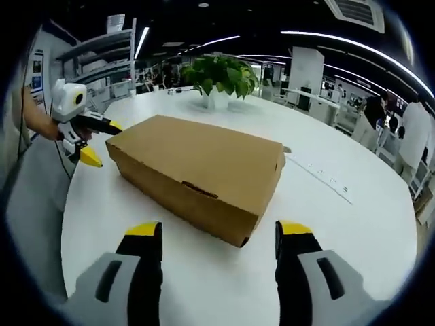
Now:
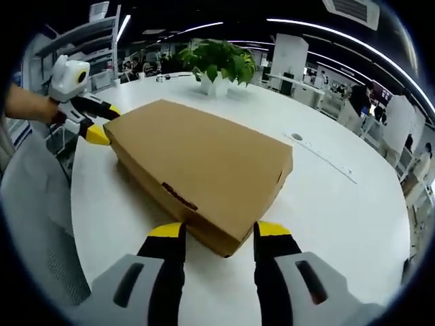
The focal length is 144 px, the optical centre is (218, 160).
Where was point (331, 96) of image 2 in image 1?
[346, 110]
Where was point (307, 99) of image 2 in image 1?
[323, 114]
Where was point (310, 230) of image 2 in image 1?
[259, 253]
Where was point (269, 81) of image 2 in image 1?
[285, 95]
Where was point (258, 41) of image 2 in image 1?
[276, 55]
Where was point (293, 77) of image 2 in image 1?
[310, 91]
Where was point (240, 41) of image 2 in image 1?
[259, 55]
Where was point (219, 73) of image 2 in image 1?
[214, 86]
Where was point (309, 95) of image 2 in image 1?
[324, 109]
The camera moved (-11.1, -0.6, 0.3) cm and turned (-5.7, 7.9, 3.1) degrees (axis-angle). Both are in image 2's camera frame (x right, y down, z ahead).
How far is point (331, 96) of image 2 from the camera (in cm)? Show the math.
Match in image 1: (346, 110)
Lens distortion: too large to triangulate
Estimated depth ≈ 177.2 cm
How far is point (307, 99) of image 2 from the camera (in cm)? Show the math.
Match in image 1: (323, 114)
Lens distortion: too large to triangulate
Estimated depth ≈ 231.3 cm
